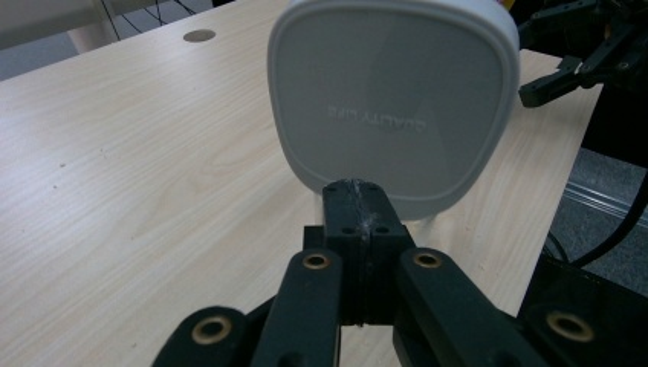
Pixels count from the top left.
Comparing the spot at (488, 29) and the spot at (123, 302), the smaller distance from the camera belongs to the spot at (488, 29).
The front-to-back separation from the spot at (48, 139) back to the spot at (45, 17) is 60.3 centimetres.
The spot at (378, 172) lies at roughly 15.3 centimetres from the camera.
